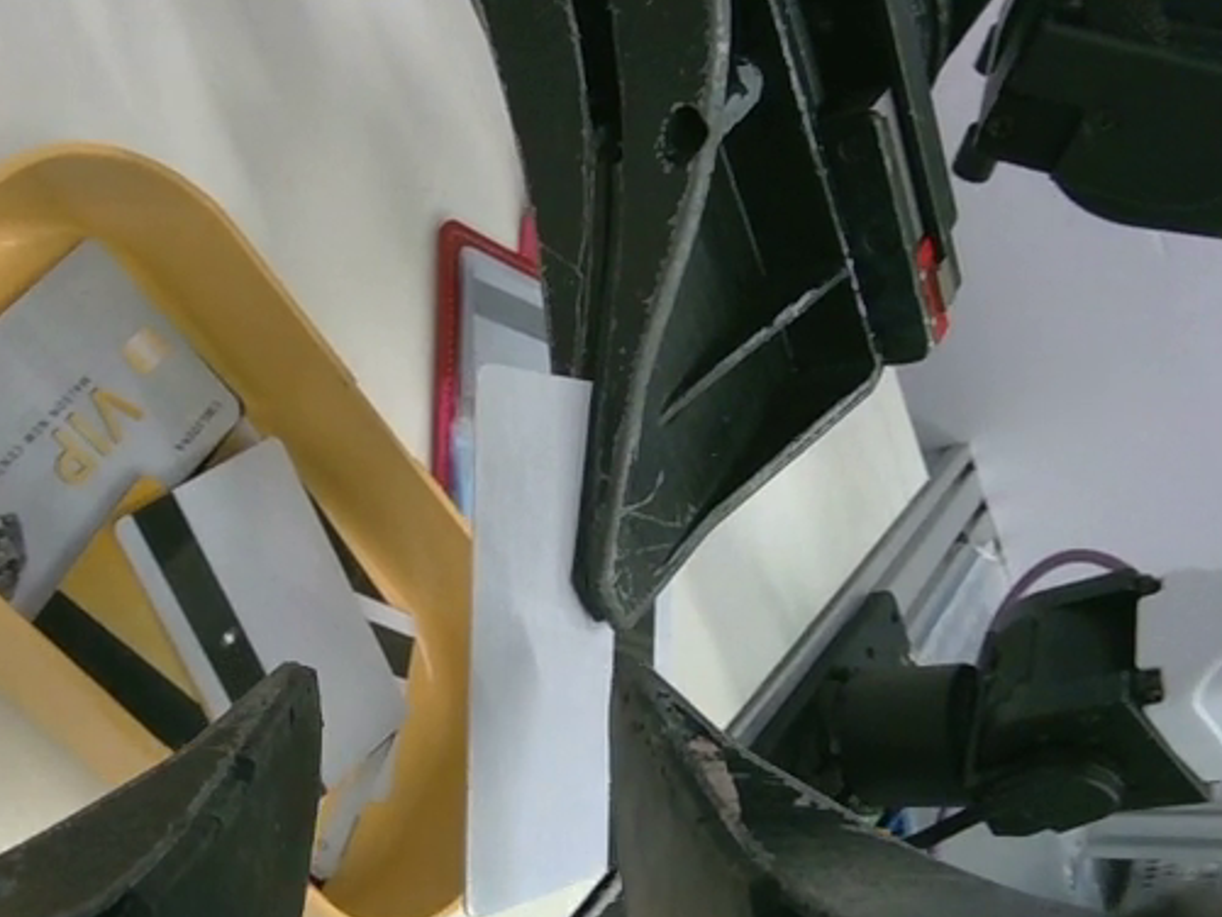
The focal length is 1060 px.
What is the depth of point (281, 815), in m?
0.110
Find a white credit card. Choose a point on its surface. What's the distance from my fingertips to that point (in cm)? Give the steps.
Where the fingertips would meet: pixel (461, 684), depth ≈ 14.9 cm
White credit card: pixel (535, 620), depth ≈ 17.0 cm
Ahead = object depth - fingertip depth = 17.0 - 14.9 = 2.1 cm
Right of the fingertips ≈ 1.2 cm
Down from the fingertips ≈ -0.8 cm
Distance = √(ahead² + right² + down²) = √(2.1² + 1.2² + (-0.8)²) = 2.5 cm
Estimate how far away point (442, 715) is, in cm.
30.6
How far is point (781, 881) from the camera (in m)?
0.073
